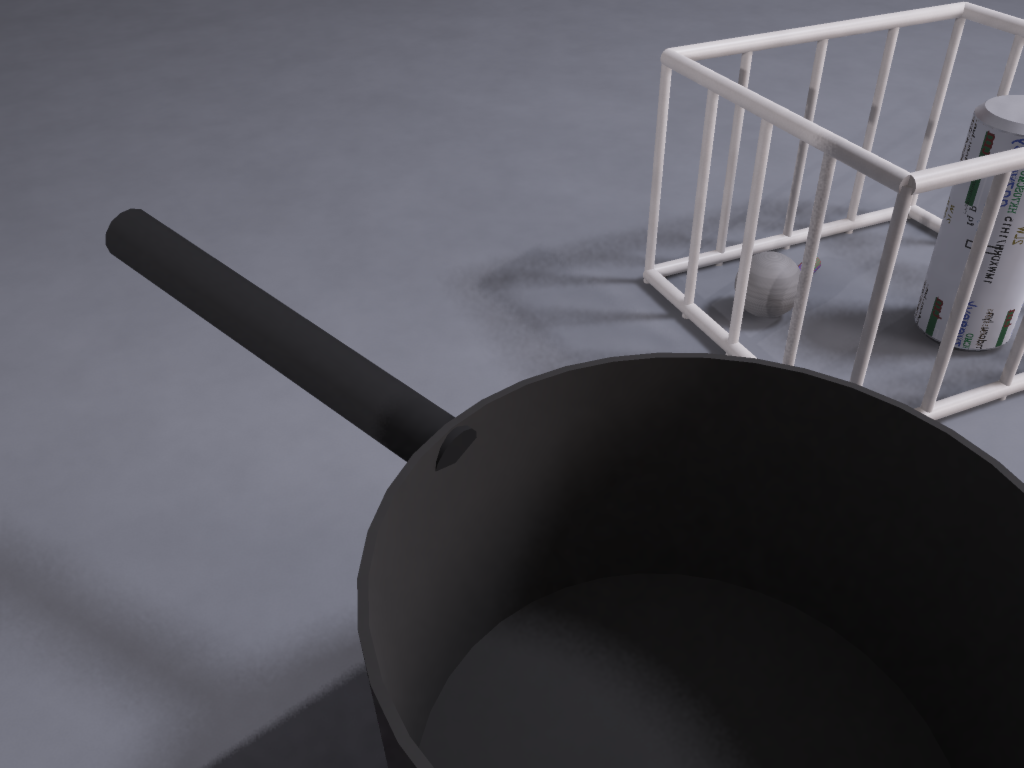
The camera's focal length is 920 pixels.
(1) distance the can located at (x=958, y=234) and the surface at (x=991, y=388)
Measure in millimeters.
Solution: approx 85 mm
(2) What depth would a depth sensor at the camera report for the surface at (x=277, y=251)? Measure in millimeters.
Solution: The camera is 638 mm from the surface at (x=277, y=251).
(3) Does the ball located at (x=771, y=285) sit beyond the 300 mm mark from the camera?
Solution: yes
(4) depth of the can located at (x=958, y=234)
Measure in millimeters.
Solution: 497 mm from the camera.
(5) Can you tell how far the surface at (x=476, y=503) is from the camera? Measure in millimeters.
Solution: Roughly 328 mm from the viewpoint.
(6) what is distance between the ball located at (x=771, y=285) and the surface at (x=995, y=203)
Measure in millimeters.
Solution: I get 148 mm.
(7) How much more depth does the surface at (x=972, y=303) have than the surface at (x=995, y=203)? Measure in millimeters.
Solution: 108 mm more distance.
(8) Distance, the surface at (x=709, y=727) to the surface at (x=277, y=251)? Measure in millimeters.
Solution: Around 441 mm.
